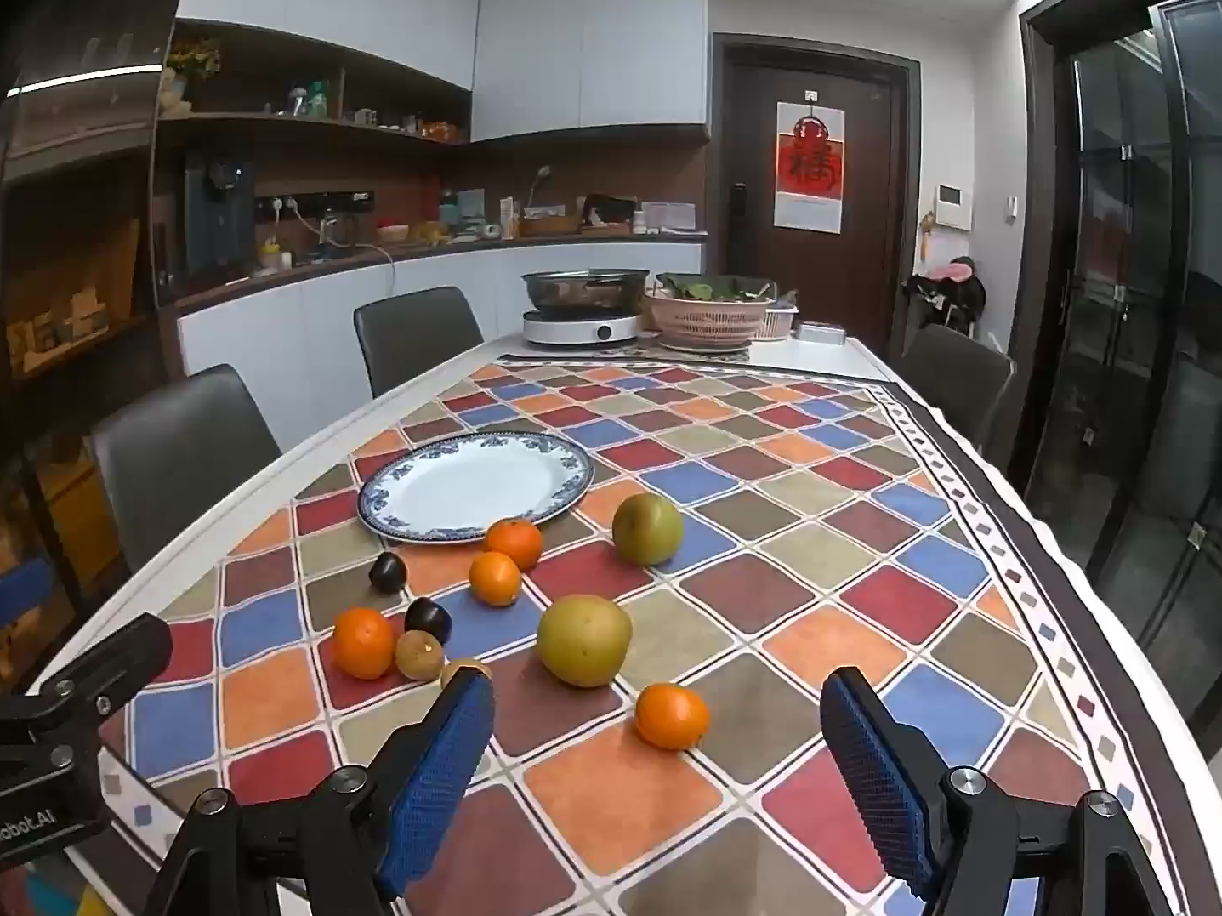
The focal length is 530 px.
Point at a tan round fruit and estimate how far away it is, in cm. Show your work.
Location: (581, 633)
Edges: (538, 626), (626, 653)
Span in pixels = sqrt((626 - 538)**2 + (653 - 626)**2) = 92 px
True span ~ 4.5 cm
Depth = focal length * true span / span in pixels = 530 * 4.5 / 92 = 25.9 cm
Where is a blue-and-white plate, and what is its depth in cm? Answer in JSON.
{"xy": [463, 483], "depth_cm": 46.3}
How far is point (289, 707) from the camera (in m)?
0.232
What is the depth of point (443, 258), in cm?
156.4
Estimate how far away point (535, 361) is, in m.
0.897
